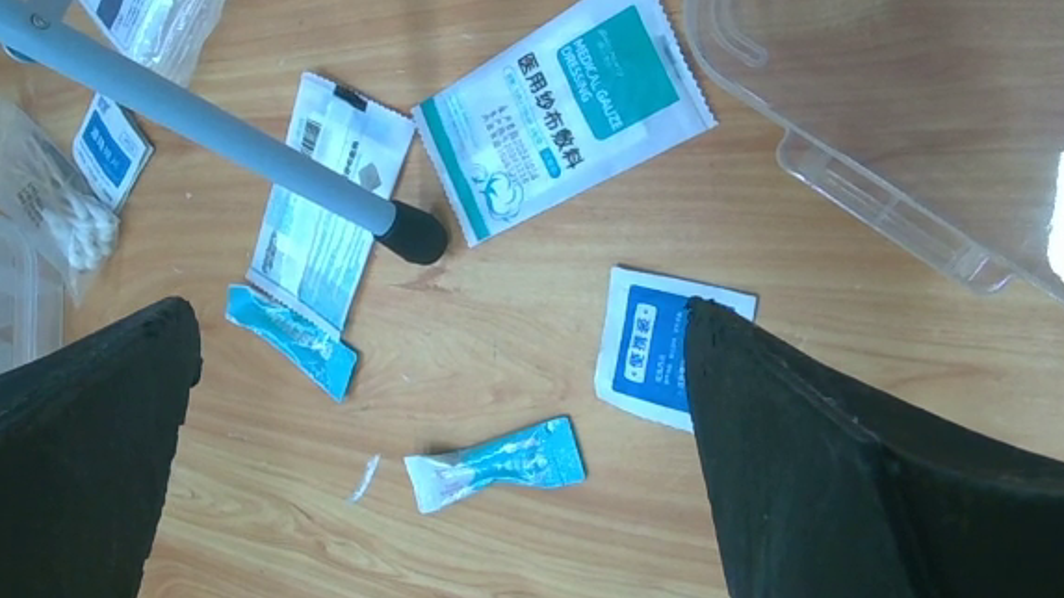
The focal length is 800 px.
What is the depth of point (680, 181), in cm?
26.4
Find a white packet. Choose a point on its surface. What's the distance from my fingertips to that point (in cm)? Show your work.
Where the fingertips would meet: pixel (431, 318), depth ≈ 14.9 cm
White packet: pixel (583, 101), depth ≈ 27.6 cm
Ahead = object depth - fingertip depth = 27.6 - 14.9 = 12.7 cm
Right of the fingertips ≈ 4.8 cm
Down from the fingertips ≈ -6.0 cm
Straight-line distance = √(ahead² + right² + down²) = √(12.7² + 4.8² + (-6.0)²) = 14.8 cm
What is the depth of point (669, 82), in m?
0.26
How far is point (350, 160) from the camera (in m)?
0.33
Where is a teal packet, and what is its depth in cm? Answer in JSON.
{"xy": [533, 457], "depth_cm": 29.9}
